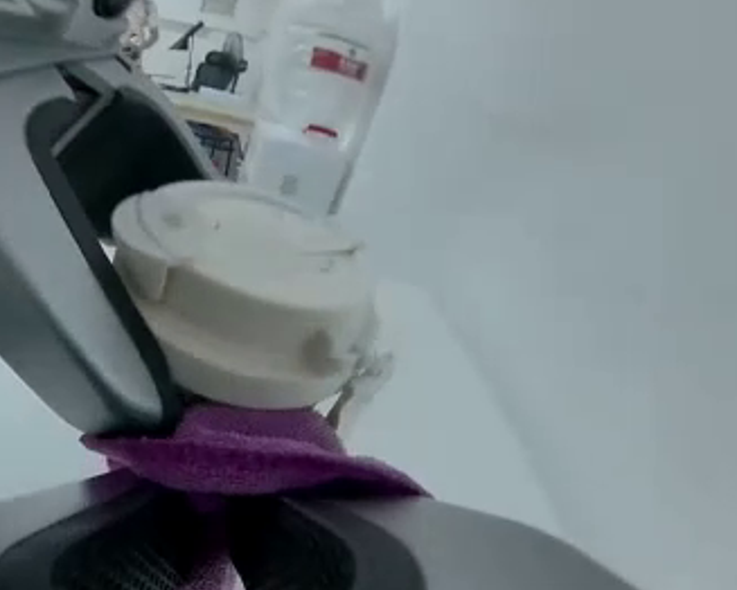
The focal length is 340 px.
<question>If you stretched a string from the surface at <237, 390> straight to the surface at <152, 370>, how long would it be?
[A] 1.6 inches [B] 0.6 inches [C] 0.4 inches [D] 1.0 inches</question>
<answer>D</answer>
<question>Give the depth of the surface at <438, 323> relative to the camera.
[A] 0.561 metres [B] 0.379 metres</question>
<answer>A</answer>
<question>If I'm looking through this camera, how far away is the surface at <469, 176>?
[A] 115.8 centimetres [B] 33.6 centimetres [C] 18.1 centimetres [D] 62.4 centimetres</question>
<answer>D</answer>
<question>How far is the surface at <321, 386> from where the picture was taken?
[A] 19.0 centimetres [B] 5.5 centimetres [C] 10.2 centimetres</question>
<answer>C</answer>
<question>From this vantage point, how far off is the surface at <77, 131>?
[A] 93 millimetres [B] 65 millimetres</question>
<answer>A</answer>
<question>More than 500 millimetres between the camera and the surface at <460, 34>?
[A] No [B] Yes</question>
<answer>B</answer>
